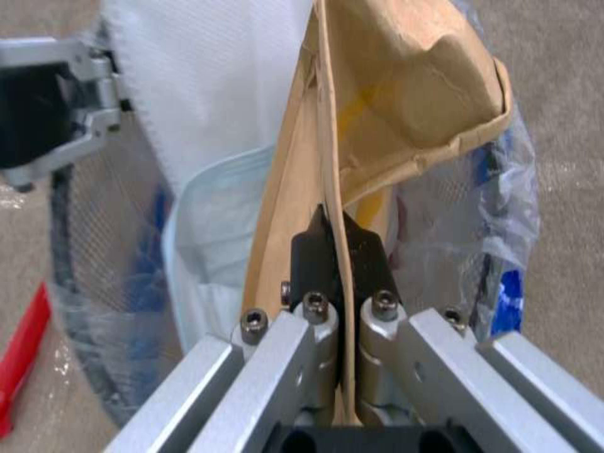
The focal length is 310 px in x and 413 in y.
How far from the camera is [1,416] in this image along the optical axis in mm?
446

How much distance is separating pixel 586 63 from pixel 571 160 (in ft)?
0.548

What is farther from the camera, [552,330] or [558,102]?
[558,102]

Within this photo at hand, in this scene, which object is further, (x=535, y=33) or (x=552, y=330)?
(x=535, y=33)

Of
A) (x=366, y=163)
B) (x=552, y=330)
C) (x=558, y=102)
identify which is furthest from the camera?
(x=558, y=102)

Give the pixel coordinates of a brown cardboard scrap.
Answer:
(403, 94)

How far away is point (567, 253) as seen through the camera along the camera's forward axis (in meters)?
0.463

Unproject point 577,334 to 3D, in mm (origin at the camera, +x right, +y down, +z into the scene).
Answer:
(381, 116, 428)

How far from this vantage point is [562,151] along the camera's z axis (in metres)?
0.515

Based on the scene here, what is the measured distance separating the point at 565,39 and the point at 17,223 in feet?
3.497

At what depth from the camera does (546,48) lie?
583 mm

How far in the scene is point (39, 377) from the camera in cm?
48.9

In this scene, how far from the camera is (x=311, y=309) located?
0.092 m

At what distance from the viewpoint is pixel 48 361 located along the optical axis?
0.494 m

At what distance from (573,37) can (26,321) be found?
1.028 metres

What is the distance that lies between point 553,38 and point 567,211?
28.0 cm

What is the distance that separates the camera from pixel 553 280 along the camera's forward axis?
0.452m

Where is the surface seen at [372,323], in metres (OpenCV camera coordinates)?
(0.020, 0.022, 0.090)
